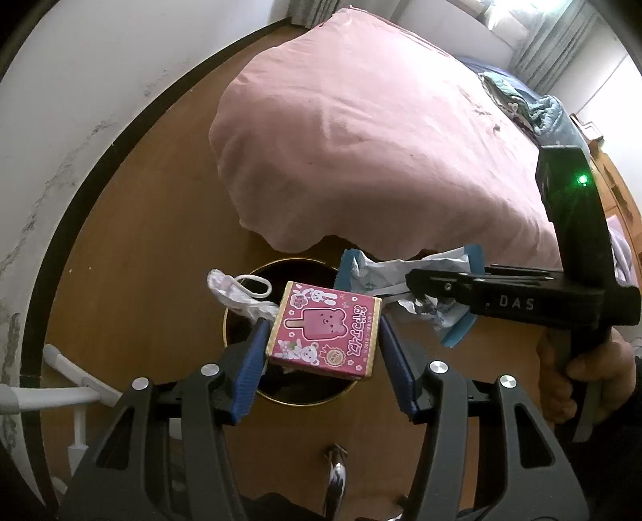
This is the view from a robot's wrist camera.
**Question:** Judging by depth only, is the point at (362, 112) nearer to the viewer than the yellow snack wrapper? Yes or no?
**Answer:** Can't see any yellow snack wrapper

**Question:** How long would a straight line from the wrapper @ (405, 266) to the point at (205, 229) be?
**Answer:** 600 mm

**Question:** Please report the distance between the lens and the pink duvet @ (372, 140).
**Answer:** 321 mm

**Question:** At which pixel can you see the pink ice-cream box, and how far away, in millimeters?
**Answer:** (325, 330), 113 mm

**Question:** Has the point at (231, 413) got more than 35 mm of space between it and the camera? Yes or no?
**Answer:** Yes

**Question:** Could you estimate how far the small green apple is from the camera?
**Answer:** Not in the image

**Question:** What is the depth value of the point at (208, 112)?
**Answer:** 808 mm

